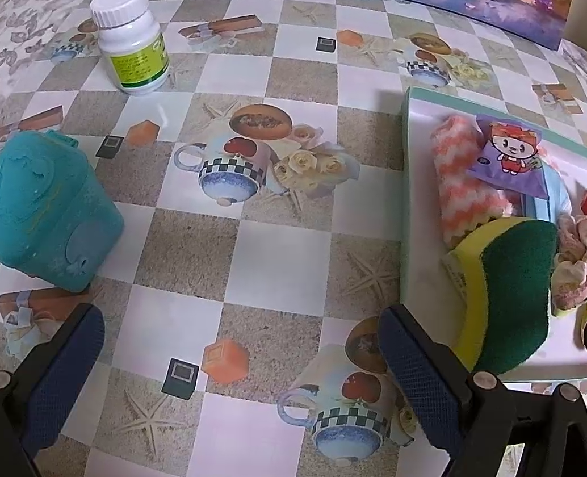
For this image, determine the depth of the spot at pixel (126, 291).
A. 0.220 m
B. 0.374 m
A
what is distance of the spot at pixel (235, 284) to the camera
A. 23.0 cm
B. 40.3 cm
A
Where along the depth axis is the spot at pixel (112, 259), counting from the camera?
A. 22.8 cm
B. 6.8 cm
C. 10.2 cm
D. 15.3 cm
A
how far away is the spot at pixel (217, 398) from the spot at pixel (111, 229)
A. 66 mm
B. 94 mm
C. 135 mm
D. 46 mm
C
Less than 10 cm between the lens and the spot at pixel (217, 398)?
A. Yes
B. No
B
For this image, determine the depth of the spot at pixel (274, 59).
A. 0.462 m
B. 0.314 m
B
